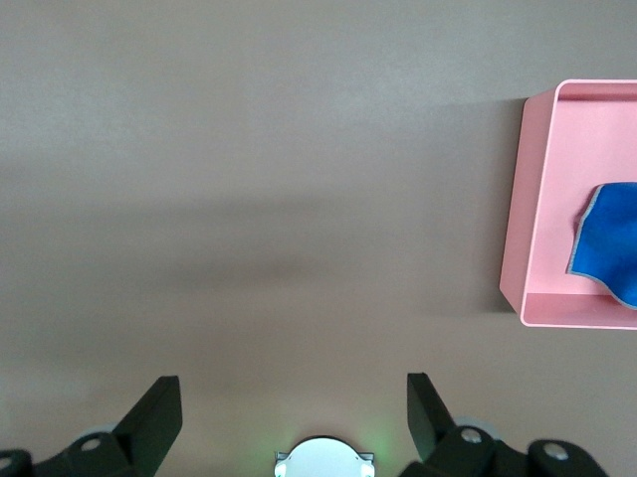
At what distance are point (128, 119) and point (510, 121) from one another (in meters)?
0.573

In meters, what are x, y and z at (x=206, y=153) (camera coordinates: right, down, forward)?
(-0.177, -0.134, 0.596)

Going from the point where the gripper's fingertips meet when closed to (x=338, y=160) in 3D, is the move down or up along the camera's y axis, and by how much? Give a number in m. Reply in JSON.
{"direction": "up", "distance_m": 0.181}

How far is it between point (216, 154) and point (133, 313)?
32.3 cm

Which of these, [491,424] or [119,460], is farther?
[491,424]

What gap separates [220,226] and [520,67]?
50.3 cm

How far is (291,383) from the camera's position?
0.694 metres

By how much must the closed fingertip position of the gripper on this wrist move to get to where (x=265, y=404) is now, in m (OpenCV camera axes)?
(-0.092, 0.246, 0.546)

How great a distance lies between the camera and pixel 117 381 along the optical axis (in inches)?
28.20

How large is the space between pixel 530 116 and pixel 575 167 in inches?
4.64

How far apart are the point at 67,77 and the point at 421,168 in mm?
555

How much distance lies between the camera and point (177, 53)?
560mm

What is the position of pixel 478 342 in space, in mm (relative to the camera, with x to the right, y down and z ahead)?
(267, 174, 651)

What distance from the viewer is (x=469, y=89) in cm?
55.0

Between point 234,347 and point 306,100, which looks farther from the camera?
point 234,347

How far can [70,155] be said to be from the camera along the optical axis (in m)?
0.610

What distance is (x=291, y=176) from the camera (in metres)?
0.597

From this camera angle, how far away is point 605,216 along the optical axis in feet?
1.822

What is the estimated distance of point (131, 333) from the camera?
0.687 m

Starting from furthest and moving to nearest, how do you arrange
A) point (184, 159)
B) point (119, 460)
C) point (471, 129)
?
point (184, 159), point (471, 129), point (119, 460)

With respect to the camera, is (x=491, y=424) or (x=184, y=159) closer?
(x=184, y=159)

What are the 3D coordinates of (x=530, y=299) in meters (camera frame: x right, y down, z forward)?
(0.330, 0.094, 0.604)

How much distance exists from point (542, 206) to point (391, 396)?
40.8 centimetres

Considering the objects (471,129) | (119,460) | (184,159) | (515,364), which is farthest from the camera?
(515,364)

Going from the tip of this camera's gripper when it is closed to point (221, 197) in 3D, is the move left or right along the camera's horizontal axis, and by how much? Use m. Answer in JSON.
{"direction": "left", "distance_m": 0.147}

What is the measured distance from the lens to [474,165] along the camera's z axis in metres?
0.577

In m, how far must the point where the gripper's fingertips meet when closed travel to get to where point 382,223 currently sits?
0.465
